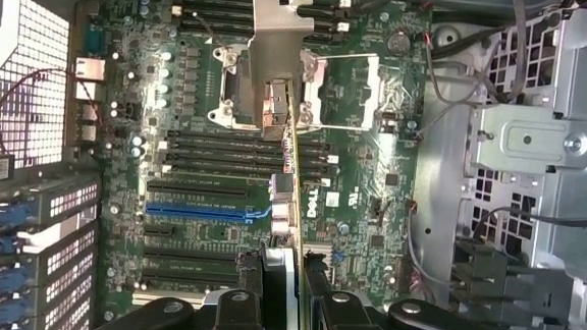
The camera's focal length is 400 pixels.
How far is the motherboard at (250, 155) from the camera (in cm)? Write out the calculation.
Real size ≈ 29.1 cm
Opposite edges: (96, 145), (415, 167)
Size in the image = sqrt((415 - 96)^2 + (167 - 145)^2) = 320 px
Depth = focal length * real size / size in the image = 400 * 29.1 / 320 = 36.4 cm
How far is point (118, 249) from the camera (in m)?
0.367
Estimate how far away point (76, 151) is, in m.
0.339
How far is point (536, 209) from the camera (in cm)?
30.2
